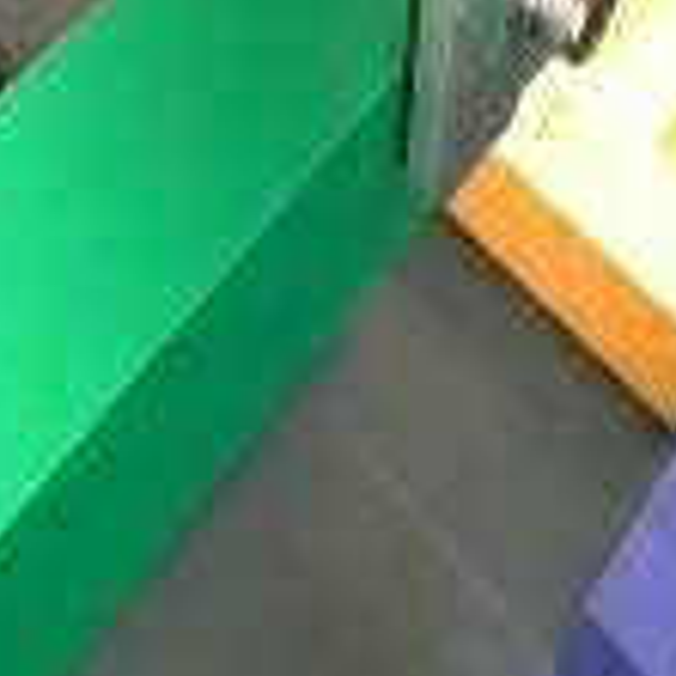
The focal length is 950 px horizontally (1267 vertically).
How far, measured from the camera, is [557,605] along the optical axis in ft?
1.234

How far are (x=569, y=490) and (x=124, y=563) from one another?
297 millimetres

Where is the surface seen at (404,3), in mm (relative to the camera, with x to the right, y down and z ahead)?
(9, -34, 128)

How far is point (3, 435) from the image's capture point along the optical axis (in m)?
0.101

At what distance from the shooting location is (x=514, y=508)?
0.390 m

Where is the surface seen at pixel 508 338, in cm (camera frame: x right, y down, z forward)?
(7.4, -0.1, 41.9)

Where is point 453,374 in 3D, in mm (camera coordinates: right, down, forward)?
(49, 11, 411)

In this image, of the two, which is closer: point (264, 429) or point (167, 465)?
point (167, 465)

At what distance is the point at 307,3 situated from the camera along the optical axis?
127 mm

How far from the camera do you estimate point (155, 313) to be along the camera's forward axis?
4.25 inches

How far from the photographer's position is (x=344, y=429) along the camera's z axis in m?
0.399

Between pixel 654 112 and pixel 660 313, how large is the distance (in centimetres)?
7.1

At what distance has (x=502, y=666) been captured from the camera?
1.203 feet

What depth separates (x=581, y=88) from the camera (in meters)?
0.404

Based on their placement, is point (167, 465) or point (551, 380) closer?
point (167, 465)

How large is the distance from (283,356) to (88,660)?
0.257m

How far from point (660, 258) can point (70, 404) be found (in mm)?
311

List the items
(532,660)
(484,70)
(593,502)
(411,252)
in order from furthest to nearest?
(411,252), (593,502), (532,660), (484,70)

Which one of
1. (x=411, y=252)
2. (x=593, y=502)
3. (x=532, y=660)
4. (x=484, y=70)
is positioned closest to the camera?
(x=484, y=70)

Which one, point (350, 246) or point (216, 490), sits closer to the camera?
point (350, 246)

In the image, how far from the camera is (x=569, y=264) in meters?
0.394

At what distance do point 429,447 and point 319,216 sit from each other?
281 mm

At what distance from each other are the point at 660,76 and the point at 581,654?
8.13 inches
